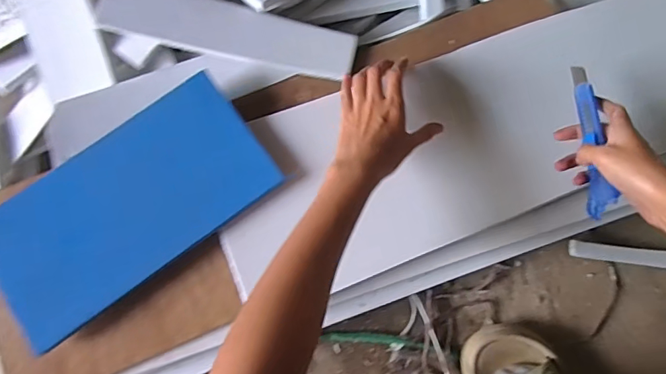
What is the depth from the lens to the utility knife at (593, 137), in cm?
46.5
